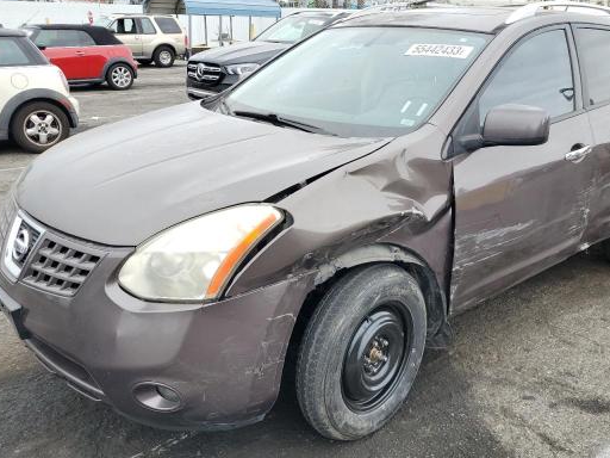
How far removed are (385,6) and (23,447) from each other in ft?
10.4

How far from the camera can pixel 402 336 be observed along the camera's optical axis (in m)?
2.75

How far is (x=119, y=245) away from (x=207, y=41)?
94.9 ft

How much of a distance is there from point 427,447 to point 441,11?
2306mm

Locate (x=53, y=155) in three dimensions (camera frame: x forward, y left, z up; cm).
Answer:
(299, 115, 33)

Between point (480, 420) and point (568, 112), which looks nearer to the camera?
point (480, 420)

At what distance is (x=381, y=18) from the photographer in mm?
3703

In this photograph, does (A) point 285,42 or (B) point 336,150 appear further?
(A) point 285,42

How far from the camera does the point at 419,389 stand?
9.96ft

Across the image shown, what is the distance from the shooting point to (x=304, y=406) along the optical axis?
246 centimetres

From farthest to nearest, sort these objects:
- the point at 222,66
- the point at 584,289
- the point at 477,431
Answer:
the point at 222,66 → the point at 584,289 → the point at 477,431

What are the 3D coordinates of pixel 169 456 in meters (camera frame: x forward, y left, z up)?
(2.62, 0.54, -0.91)

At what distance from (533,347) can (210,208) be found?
210cm

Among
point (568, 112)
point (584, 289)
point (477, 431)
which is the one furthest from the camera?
point (584, 289)

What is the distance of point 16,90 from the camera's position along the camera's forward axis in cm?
821

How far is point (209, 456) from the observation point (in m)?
2.62

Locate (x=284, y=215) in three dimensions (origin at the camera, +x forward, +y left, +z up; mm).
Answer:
(2241, 72, 47)

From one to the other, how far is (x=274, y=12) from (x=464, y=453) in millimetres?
27478

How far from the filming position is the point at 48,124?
8652mm

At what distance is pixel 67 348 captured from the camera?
2242 mm

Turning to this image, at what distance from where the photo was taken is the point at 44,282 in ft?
7.56

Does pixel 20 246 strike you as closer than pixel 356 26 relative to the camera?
Yes

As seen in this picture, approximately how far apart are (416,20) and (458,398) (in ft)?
6.50
